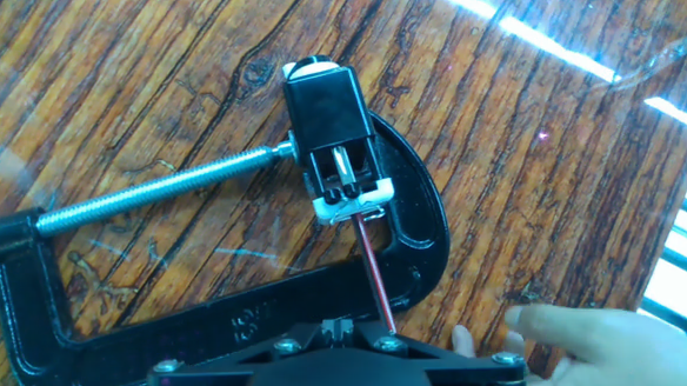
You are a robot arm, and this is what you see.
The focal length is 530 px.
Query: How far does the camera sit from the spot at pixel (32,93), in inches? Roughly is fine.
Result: 15
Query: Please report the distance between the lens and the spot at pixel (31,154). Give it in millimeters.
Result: 368
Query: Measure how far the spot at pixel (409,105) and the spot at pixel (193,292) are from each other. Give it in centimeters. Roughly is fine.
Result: 20
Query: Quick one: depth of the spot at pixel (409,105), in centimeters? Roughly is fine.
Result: 39
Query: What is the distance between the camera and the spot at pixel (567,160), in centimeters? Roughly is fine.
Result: 39
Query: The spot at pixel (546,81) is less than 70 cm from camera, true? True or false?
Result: true
